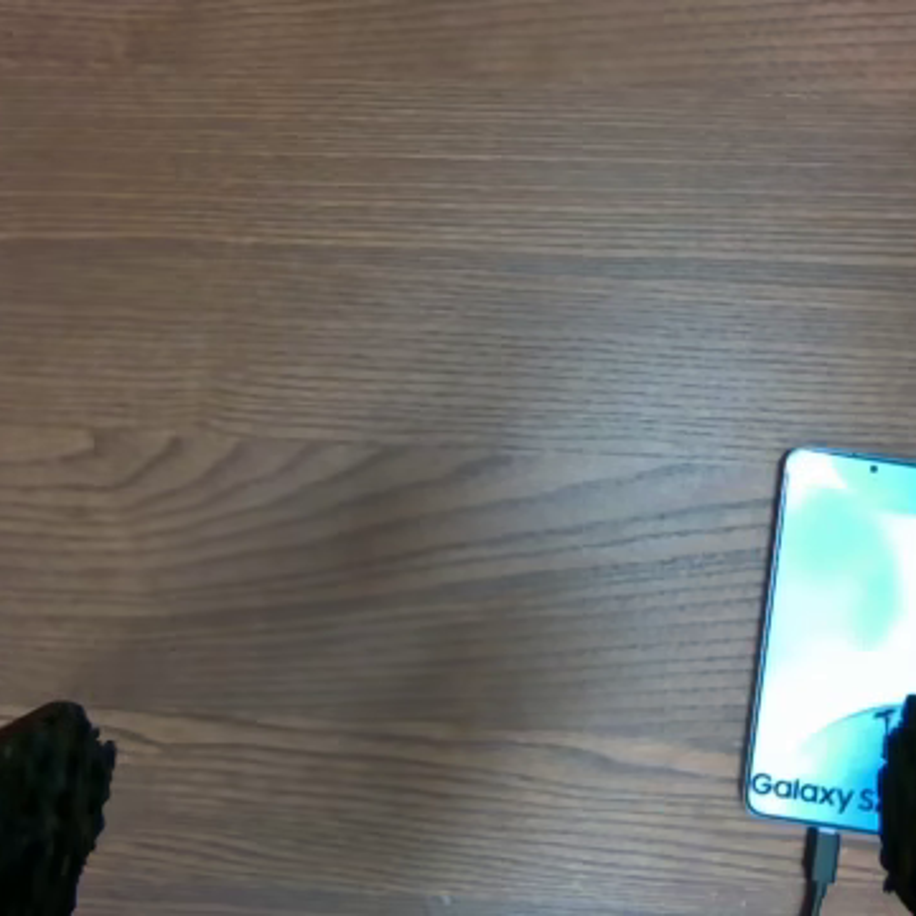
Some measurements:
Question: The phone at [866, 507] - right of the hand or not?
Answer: Yes.

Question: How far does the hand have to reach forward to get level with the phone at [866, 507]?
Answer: About 23.9 cm.

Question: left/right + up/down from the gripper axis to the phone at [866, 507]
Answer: 15.6 cm to the right, 10.2 cm down.

